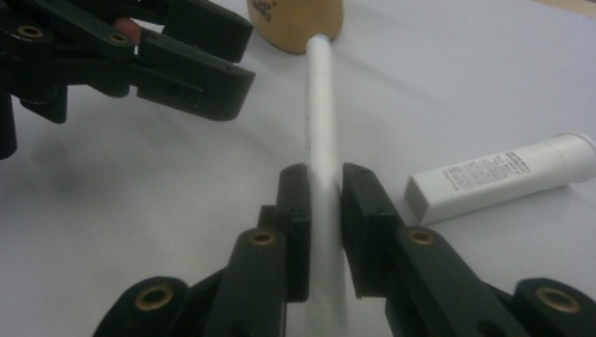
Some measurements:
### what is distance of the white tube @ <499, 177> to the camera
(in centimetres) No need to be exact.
Approximately 14 centimetres.

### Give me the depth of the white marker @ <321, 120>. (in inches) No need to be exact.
Depth: 4 inches.

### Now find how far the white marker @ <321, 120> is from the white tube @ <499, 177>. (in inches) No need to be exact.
It's about 4 inches.

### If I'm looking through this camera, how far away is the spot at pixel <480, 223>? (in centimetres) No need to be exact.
I'd say 15 centimetres.

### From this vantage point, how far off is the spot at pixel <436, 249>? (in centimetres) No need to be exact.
Around 6 centimetres.

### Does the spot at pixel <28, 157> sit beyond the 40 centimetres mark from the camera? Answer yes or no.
no

